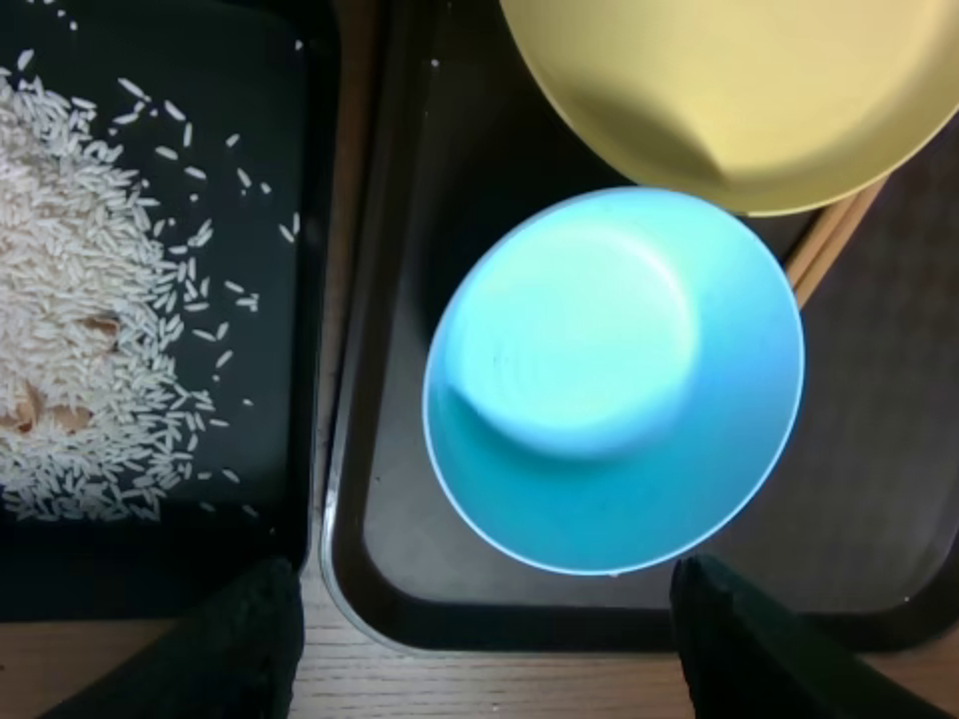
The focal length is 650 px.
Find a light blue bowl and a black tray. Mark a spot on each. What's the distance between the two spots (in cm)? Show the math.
Light blue bowl: pixel (618, 356), depth ≈ 23.8 cm
Black tray: pixel (950, 316), depth ≈ 26.7 cm
Difference across the image ≈ 14.6 cm
Depth difference = 26.7 - 23.8 = 2.9 cm
Straight-line distance = √(difference across the image² + depth difference²) = √(14.6² + 2.9²) = 14.9 cm
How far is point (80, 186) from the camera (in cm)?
18.8
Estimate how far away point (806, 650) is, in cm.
6.4
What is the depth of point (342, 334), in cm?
21.6
